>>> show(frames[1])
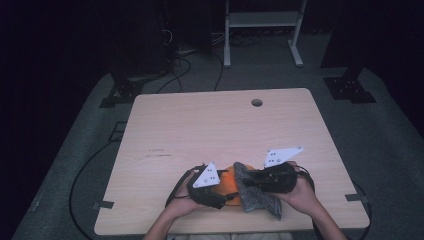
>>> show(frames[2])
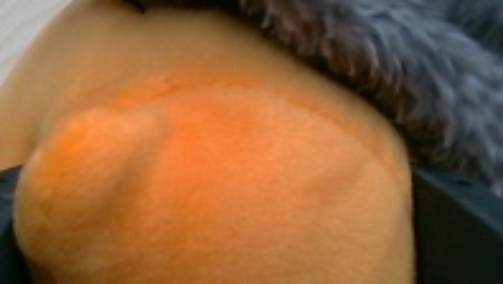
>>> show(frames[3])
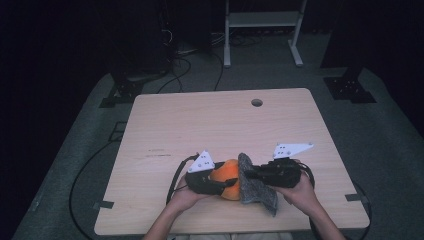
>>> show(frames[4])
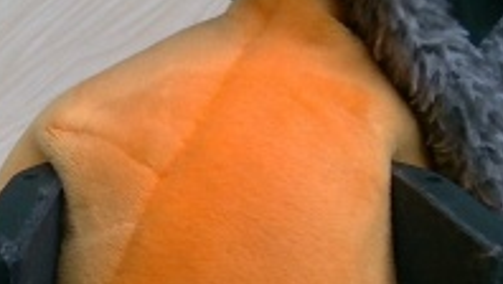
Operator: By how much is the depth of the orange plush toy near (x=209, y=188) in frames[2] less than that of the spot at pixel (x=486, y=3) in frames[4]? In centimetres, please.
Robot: 3.7 cm
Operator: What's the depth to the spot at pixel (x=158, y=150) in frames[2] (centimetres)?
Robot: 7.1 cm
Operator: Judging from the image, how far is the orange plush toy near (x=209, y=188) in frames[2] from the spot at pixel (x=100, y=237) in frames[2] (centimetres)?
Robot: 1.5 cm
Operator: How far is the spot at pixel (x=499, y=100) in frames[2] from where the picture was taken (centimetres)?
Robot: 9.6 cm
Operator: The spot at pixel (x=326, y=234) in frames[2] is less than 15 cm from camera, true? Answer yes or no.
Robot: yes
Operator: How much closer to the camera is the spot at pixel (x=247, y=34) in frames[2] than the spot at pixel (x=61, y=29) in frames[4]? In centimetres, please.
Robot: 23.8 cm
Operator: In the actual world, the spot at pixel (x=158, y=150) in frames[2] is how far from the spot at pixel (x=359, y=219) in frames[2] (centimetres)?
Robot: 3.0 cm
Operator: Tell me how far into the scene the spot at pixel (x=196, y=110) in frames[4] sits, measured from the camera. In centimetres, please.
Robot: 8.4 cm
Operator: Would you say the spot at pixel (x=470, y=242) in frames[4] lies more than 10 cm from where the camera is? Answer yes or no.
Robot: no
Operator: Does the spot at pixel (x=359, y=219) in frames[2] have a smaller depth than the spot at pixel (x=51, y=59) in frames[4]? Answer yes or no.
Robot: yes
